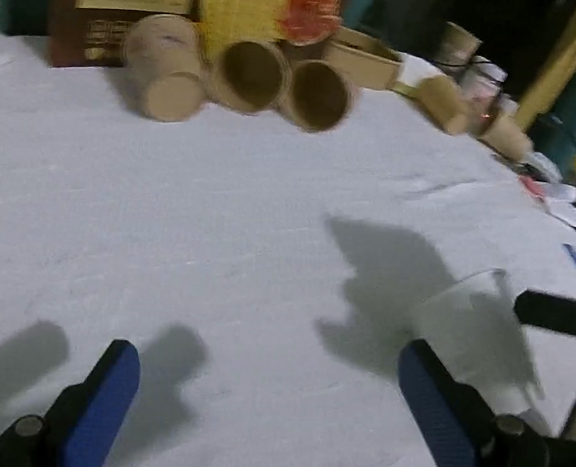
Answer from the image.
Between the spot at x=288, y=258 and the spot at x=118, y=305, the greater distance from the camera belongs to the spot at x=288, y=258.
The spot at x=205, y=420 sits 6.4 inches from the camera.
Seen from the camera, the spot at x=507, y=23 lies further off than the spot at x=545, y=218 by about 18.0 inches.
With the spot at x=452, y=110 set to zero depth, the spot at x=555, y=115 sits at 17.2 inches.
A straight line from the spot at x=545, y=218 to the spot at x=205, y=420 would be 21.9 inches long.
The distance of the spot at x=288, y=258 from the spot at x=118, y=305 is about 4.5 inches.
